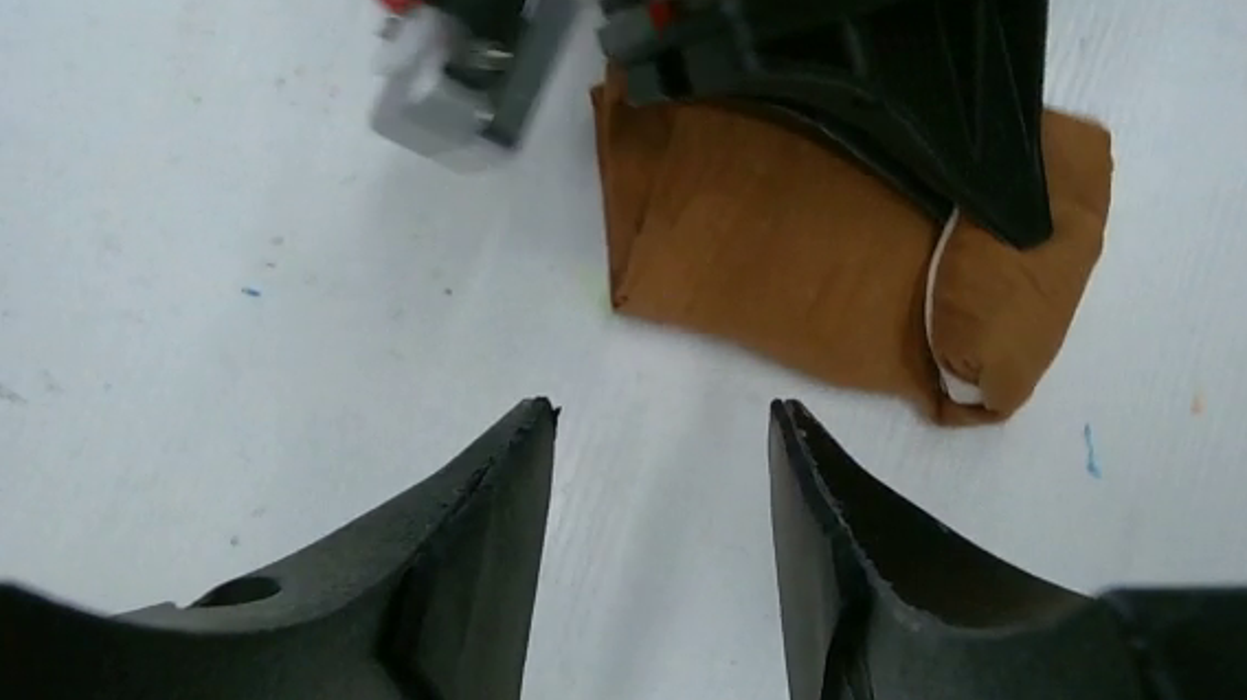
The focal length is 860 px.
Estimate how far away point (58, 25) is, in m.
0.282
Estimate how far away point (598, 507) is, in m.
0.265
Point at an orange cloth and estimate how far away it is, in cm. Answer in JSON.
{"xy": [749, 240], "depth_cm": 25.4}
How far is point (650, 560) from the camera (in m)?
0.263
